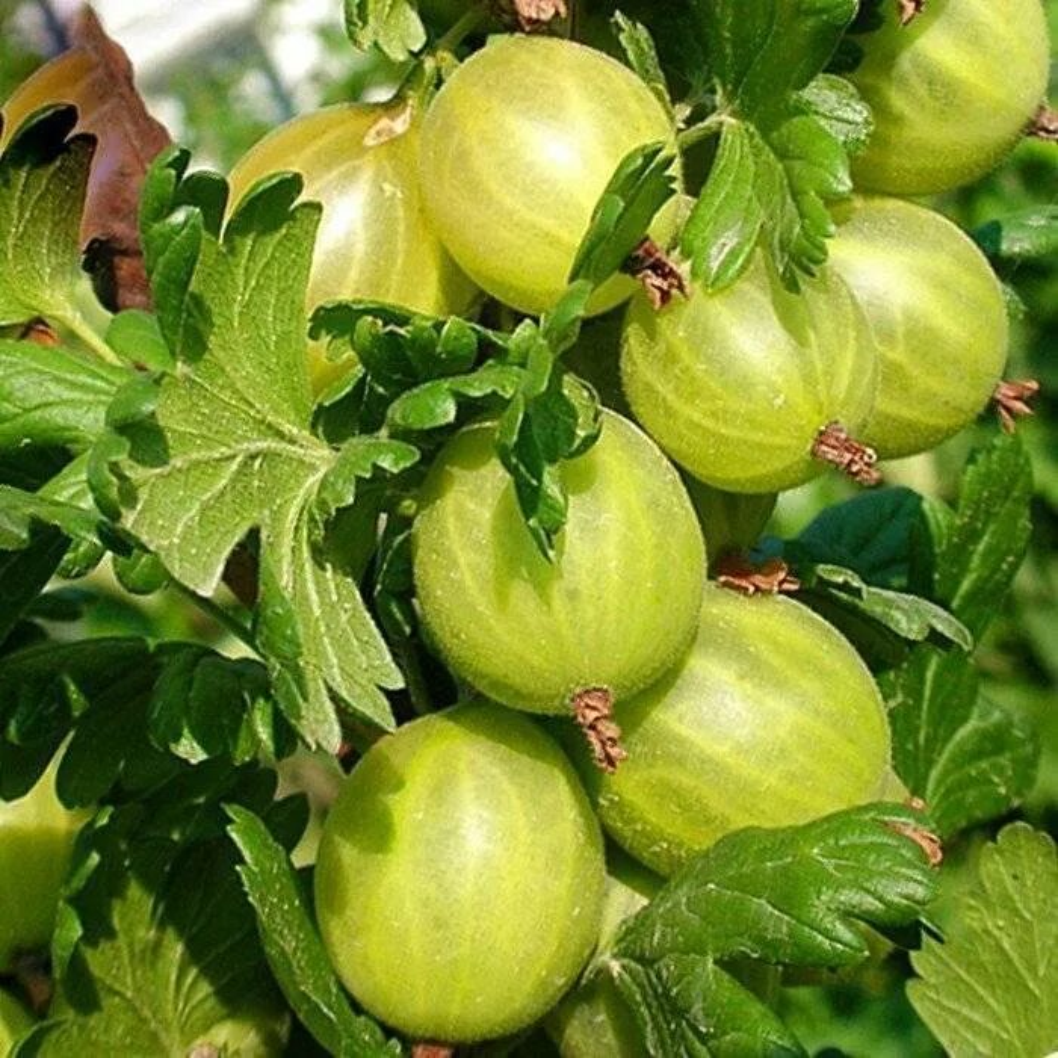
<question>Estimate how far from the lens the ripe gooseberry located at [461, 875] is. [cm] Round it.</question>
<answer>The ripe gooseberry located at [461, 875] has a depth from the camera of 21 cm.</answer>
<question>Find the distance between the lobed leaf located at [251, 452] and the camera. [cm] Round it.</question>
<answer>In this image, the depth of the lobed leaf located at [251, 452] is roughly 20 cm.</answer>
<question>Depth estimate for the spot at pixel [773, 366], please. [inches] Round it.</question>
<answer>The camera is separated from the spot at pixel [773, 366] by 8 in.</answer>
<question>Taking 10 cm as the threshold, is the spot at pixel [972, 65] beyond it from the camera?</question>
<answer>yes</answer>
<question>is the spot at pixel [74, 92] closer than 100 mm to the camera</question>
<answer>no</answer>
